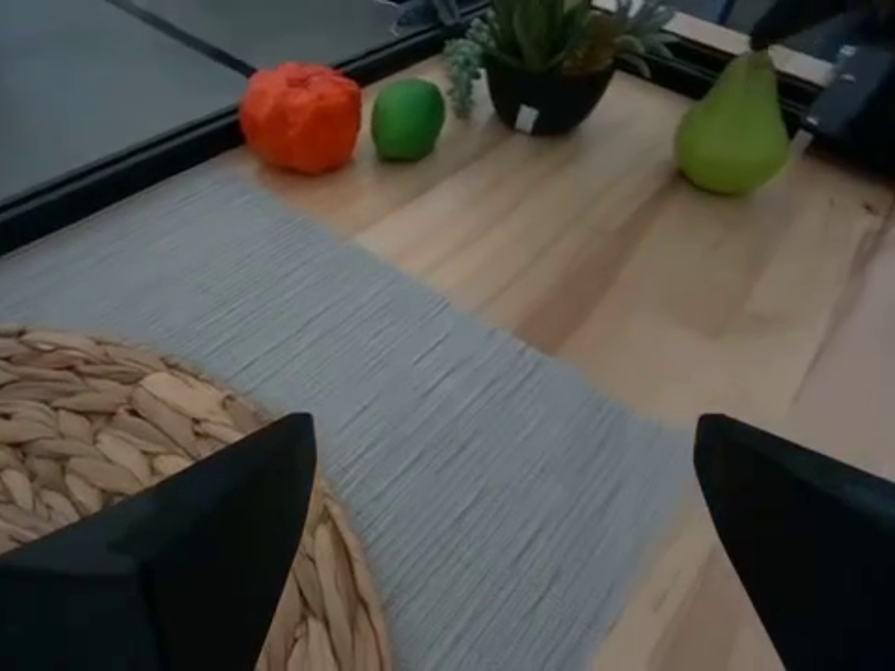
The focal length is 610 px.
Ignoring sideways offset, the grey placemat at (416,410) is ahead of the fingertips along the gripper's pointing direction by 16.5 cm.
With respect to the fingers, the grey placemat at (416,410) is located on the left.
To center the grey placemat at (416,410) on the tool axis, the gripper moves 3.1 cm left and 7.5 cm down.
